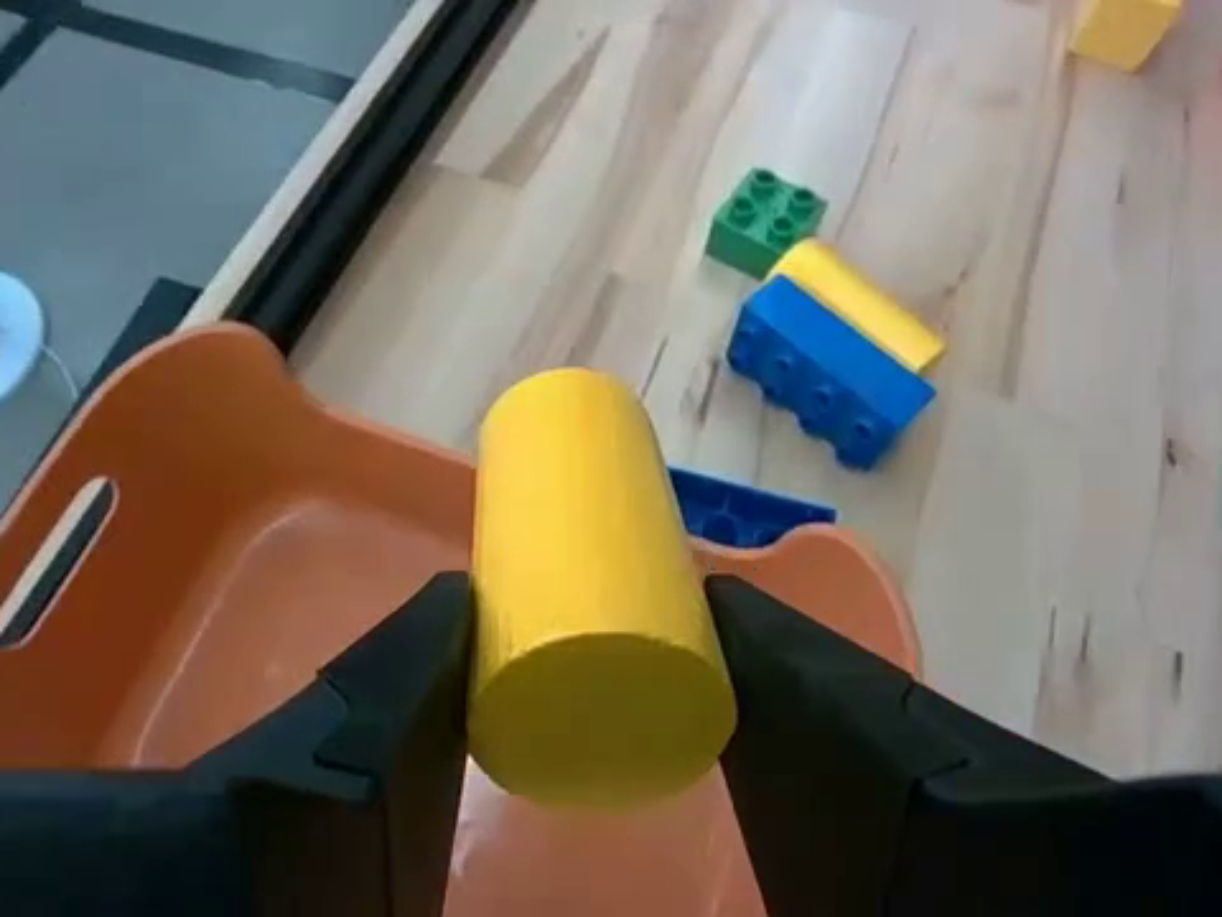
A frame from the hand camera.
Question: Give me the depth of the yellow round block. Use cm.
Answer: 9.6

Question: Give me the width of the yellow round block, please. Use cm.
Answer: 2.6

